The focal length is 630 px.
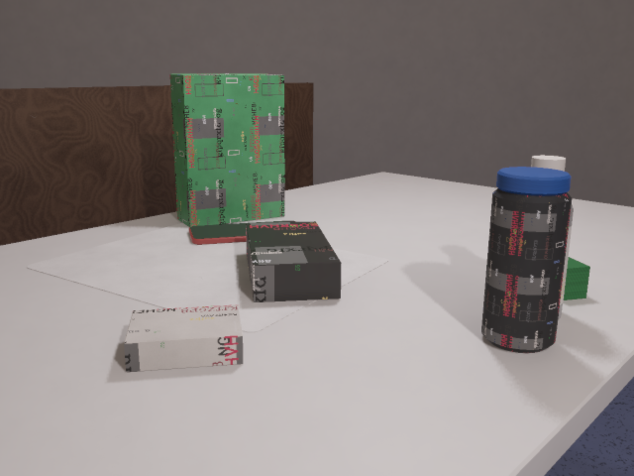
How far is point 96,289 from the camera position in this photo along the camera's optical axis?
0.689m

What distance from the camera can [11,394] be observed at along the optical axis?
46.9 centimetres

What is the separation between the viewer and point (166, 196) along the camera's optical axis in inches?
51.53

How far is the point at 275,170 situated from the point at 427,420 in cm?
61.9

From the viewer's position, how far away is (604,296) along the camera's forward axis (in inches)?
26.76

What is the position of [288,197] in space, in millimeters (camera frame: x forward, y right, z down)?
(1170, -52, -74)

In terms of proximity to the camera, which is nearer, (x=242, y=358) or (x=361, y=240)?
(x=242, y=358)

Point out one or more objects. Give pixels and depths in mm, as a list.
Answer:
- jar [526, 258]: 515 mm
- box [291, 262]: 649 mm

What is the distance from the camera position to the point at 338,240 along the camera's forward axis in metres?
0.887

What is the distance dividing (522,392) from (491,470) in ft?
0.354

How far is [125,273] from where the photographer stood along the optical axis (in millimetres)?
739

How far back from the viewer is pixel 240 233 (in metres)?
0.884

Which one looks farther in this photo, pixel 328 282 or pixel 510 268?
pixel 328 282

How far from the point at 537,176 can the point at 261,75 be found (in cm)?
54.4

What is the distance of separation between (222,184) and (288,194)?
25.8cm

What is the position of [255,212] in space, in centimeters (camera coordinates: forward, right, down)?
(99.3, -9.7, -4.0)

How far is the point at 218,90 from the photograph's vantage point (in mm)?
917

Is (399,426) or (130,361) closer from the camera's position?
(399,426)
